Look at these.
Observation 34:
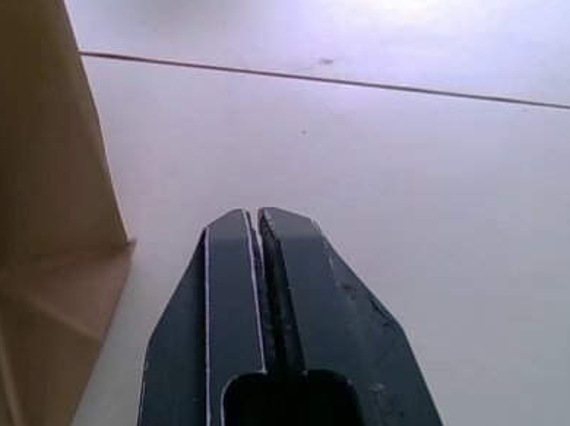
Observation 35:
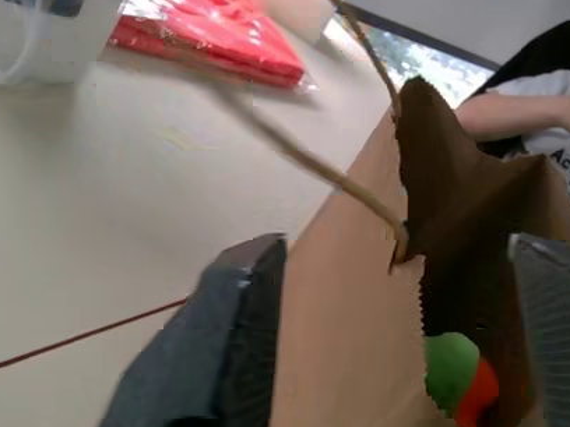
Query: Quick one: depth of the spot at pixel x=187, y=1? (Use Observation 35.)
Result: 52.1 centimetres, roughly.
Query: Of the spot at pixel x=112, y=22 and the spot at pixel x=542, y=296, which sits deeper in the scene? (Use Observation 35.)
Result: Looks like the spot at pixel x=112, y=22.
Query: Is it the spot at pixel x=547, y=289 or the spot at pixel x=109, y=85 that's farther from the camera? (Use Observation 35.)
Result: I think the spot at pixel x=109, y=85.
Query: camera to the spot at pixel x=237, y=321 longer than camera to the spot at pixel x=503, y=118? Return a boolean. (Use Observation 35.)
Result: false
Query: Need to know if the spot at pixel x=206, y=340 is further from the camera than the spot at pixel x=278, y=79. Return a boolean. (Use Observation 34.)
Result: false
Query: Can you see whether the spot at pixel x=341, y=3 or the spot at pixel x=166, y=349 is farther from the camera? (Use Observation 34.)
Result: Farther: the spot at pixel x=341, y=3
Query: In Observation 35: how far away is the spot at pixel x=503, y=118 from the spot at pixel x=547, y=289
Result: The distance is about 99.4 centimetres.
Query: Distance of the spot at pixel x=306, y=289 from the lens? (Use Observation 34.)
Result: About 7.1 centimetres.
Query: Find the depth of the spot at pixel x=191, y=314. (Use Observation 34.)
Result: 6.9 centimetres or so.
